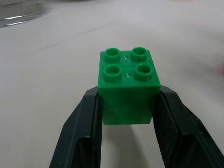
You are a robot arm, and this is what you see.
| camera range to the green cube at x=128, y=83 | 77 mm. |
| the spot at x=158, y=136 observed depth | 80 mm. |
| spatial distance the spot at x=129, y=101 to the green cube at x=128, y=83 | 12 mm. |
| lens-to-spot at x=157, y=129 distance | 84 mm. |
| measured depth of the spot at x=127, y=158 | 109 mm. |
| the spot at x=135, y=90 camera distance | 78 mm. |
| depth reading for the spot at x=104, y=113 | 92 mm. |
| dist the spot at x=157, y=129 to the spot at x=127, y=158 | 41 mm. |
